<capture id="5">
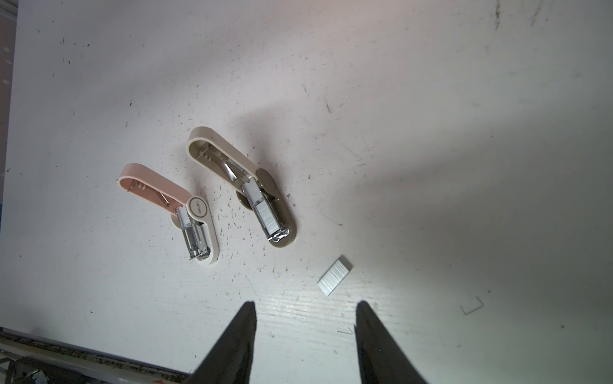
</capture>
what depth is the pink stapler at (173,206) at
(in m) 0.215m.
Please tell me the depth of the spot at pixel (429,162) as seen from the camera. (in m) 0.156m.
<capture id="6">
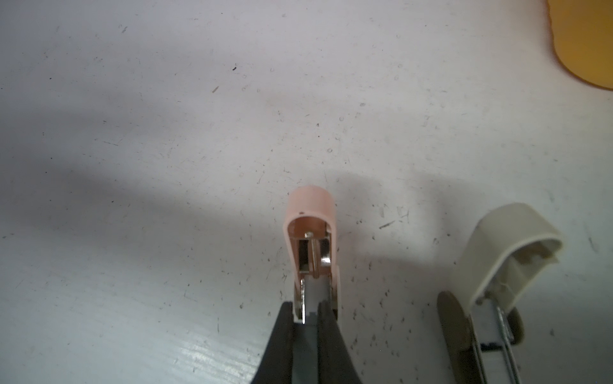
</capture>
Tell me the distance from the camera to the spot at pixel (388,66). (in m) 0.190m.
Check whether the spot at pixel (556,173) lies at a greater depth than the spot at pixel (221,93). No.
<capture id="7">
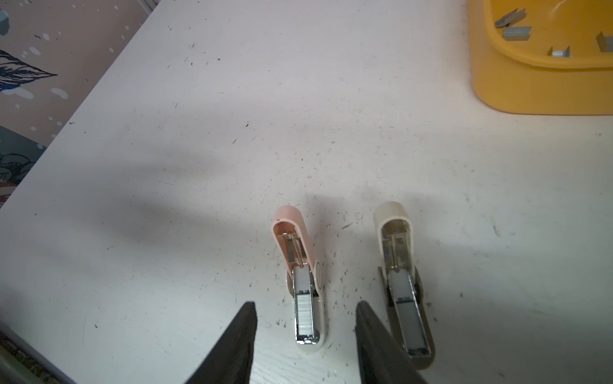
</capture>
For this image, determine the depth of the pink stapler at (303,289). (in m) 0.179m.
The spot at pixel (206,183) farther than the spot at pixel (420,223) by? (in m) 0.084m.
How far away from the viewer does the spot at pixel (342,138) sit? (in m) 0.252m.
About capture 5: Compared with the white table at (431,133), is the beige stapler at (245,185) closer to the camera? No.
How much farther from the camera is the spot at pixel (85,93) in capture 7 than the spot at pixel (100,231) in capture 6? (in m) 0.353m.
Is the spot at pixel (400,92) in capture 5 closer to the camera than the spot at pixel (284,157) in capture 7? Yes.
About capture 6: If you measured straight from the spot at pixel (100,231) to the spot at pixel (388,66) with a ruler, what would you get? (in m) 0.270m.
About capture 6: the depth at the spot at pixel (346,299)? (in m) 0.136m.
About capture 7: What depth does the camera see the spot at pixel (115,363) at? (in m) 0.216m.
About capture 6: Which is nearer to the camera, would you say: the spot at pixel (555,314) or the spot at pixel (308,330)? The spot at pixel (308,330).
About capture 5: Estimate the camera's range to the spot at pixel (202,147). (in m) 0.157m.
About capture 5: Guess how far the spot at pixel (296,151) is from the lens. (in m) 0.197m.
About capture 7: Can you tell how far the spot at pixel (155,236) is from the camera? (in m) 0.266m.
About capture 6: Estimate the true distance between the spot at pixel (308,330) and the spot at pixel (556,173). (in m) 0.191m.
